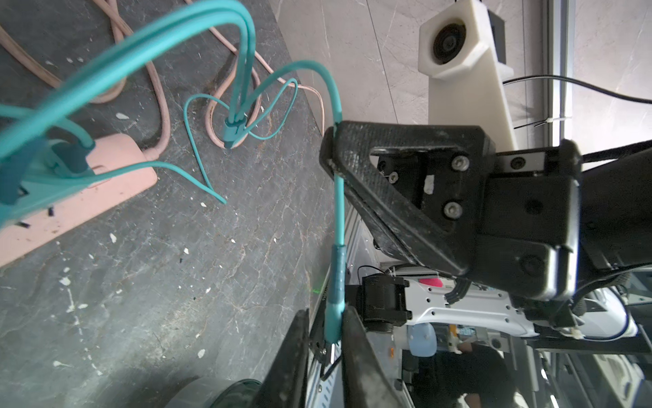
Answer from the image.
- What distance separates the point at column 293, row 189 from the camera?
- Maybe 16.7 inches.
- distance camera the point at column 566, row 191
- It's roughly 3.4 inches from the lens.
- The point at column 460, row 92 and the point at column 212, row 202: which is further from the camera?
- The point at column 212, row 202 is more distant.
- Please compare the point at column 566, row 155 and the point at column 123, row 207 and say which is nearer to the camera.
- Going with the point at column 566, row 155.
